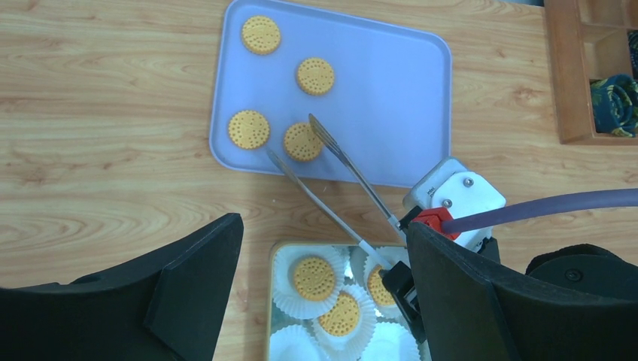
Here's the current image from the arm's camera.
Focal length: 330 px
**Question:** I need the distance between the fingertips and the lilac tray at <384, 109>. Use millimetres.
**Answer:** 318 millimeters.

**Question:** In the photo, does the cookie at <259, 29> appear to the left of the hand? Write 1 for yes and 0 for no.
**Answer:** 1

**Question:** If the gripper were to line up with the white paper liner at <302, 308>, would it shift left or right?
**Answer:** The white paper liner at <302, 308>? left.

